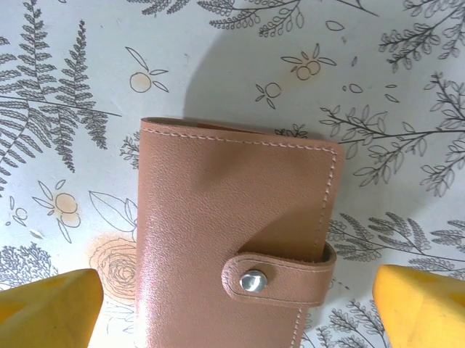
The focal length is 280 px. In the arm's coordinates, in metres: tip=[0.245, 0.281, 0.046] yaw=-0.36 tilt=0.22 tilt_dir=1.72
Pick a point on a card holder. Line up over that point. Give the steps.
Card holder: pixel (232, 218)
Where the gripper would land: (240, 265)
Gap right in the image ≈ -0.003 m
Gap up in the image ≈ 0.017 m
Image right, in the arm's axes = (cos(yaw), sin(yaw)) = (cos(-0.36), sin(-0.36)) = (0.936, -0.352)
Image up, in the arm's axes = (-sin(yaw), cos(yaw)) = (0.352, 0.936)
Move = gap right * image right + gap up * image up = -0.003 * (0.936, -0.352) + 0.017 * (0.352, 0.936) = (0.003, 0.017) m
New position = tip + move = (0.245, 0.281) + (0.003, 0.017) = (0.248, 0.298) m
Length of the move = sqrt(0.003^2 + 0.017^2) = 0.017 m
Already lined up (within 0.02 m)? 0.017 < 0.02, so yes
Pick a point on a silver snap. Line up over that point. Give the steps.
Silver snap: pixel (252, 281)
Where the gripper would land: (240, 265)
Gap right in the image ≈ 0.004 m
Gap up in the image ≈ -0.006 m
Image right, in the arm's axes = (cos(yaw), sin(yaw)) = (cos(-0.36), sin(-0.36)) = (0.936, -0.352)
Image up, in the arm's axes = (-sin(yaw), cos(yaw)) = (0.352, 0.936)
Move = gap right * image right + gap up * image up = 0.004 * (0.936, -0.352) + (-0.006) * (0.352, 0.936) = (0.002, -0.007) m
New position = tip + move = (0.245, 0.281) + (0.002, -0.007) = (0.247, 0.274) m
Length of the move = sqrt(0.002^2 + (-0.007)^2) = 0.007 m
Already lined up (within 0.02 m)? 0.007 < 0.02, so yes
